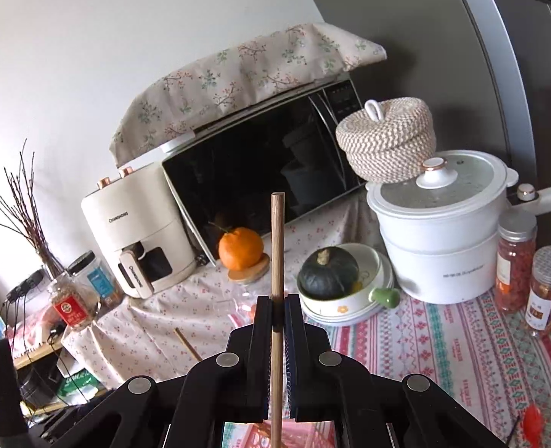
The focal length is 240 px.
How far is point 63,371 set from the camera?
0.636 metres

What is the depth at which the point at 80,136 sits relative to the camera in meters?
0.735

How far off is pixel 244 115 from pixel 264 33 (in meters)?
0.493

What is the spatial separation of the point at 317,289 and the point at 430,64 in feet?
1.880

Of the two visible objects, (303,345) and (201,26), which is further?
(201,26)

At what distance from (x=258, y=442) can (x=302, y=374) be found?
1.153 feet

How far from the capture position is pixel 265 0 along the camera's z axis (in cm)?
75.0

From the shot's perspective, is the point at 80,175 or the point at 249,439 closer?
the point at 249,439

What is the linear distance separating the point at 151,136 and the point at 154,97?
0.082m

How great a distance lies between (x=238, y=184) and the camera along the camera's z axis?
0.577m

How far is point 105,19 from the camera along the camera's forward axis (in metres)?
0.636

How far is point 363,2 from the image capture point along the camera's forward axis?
0.570 meters

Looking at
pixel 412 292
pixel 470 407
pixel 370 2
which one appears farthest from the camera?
pixel 370 2

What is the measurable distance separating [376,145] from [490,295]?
0.308m

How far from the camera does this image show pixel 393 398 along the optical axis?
63 mm

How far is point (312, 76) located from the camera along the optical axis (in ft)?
1.719

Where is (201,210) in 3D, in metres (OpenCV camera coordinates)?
(-0.153, -0.028, 0.569)

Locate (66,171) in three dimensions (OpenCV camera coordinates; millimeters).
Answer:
(-714, -179, 748)

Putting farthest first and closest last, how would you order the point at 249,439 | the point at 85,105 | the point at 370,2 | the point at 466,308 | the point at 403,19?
the point at 85,105 → the point at 370,2 → the point at 403,19 → the point at 466,308 → the point at 249,439

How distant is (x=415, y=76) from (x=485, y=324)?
593 millimetres

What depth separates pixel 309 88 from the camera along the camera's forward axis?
0.557 m

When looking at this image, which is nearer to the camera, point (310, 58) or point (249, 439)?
point (249, 439)

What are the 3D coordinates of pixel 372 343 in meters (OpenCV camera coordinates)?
(0.152, 0.187, 0.393)
